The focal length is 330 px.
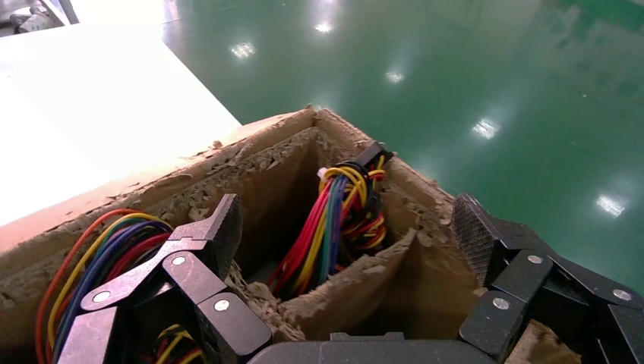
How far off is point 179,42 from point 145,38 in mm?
72

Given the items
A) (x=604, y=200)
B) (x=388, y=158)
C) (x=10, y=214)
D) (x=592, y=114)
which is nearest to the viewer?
(x=388, y=158)

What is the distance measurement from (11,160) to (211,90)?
1.038 ft

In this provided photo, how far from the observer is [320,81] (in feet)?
2.225

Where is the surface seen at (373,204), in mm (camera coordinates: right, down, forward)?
(30, 11, 200)

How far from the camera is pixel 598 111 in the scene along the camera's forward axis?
71.4 cm

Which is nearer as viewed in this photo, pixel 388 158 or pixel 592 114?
pixel 388 158

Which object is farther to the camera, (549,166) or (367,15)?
(367,15)

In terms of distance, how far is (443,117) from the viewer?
641 millimetres

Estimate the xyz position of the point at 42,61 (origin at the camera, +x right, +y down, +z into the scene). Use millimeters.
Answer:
(-528, -234, 616)

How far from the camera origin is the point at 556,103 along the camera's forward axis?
0.715 m

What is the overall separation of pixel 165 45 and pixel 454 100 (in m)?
0.621

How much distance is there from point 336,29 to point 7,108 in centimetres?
66.6

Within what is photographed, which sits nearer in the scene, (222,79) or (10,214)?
(10,214)

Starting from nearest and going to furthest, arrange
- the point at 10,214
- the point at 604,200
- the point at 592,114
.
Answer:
the point at 10,214 → the point at 604,200 → the point at 592,114

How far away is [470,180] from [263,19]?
2.038ft

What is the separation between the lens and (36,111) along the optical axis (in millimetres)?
535

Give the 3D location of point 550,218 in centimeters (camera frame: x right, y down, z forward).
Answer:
(35.3, 5.1, 51.2)

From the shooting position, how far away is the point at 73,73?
23.78 inches

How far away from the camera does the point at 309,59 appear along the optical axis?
724 millimetres

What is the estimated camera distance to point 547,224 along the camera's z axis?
0.505 meters

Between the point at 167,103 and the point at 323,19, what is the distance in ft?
1.530

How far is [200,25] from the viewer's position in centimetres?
76.7
